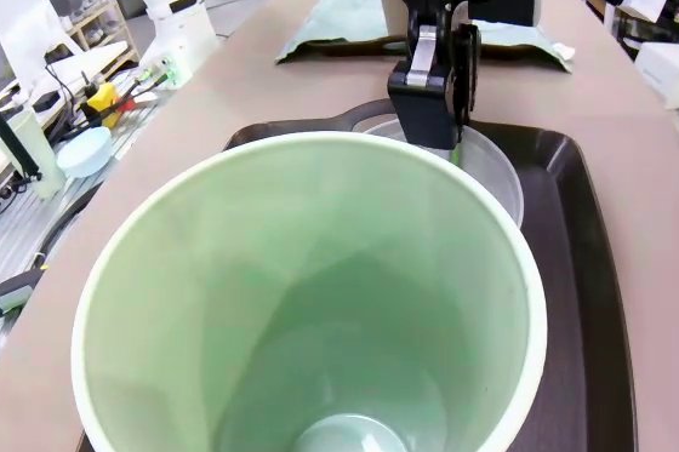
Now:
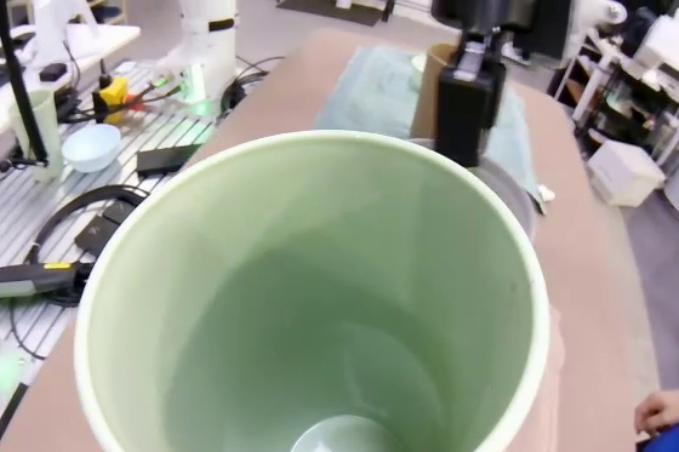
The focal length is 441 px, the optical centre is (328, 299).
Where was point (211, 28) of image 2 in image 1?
[174, 9]
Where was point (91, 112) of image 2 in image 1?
[85, 123]
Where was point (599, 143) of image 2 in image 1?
[637, 49]
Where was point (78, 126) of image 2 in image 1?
[73, 139]
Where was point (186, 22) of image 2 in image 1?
[150, 11]
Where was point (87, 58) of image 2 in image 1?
[79, 80]
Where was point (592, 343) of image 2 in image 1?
[666, 193]
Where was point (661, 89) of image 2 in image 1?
out of view
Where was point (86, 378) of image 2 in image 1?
on the gripper
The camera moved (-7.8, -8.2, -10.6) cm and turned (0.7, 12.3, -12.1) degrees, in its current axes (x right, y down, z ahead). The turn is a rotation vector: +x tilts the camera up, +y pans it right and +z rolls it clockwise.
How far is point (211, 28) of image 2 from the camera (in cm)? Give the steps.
In image 1: (174, 9)
Lens distortion: too large to triangulate
Estimated depth ≈ 73.2 cm
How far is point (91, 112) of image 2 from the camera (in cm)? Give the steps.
In image 1: (85, 123)
Lens distortion: too large to triangulate
Estimated depth ≈ 75.7 cm
